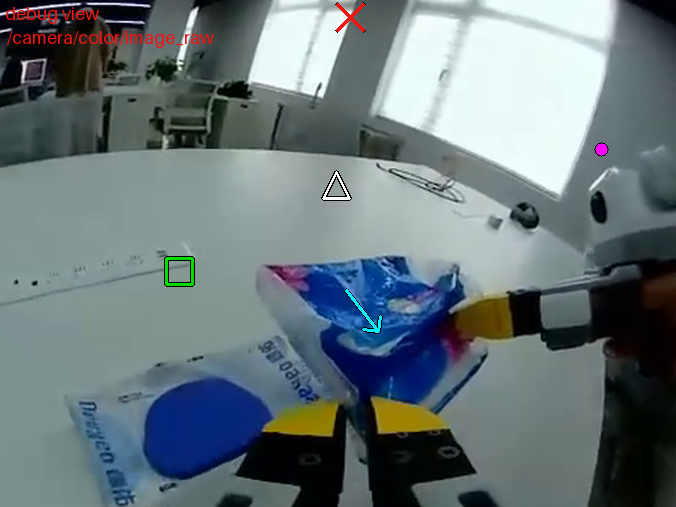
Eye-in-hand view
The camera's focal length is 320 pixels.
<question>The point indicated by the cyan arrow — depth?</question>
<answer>15 centimeters</answer>
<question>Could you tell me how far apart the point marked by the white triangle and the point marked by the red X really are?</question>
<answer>271 centimeters</answer>
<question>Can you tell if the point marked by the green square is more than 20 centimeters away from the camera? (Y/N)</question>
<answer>Y</answer>
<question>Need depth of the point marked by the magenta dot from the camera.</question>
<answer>140 centimeters</answer>
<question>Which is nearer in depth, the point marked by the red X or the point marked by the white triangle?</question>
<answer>the point marked by the white triangle</answer>
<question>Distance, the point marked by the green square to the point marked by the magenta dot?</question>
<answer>222 centimeters</answer>
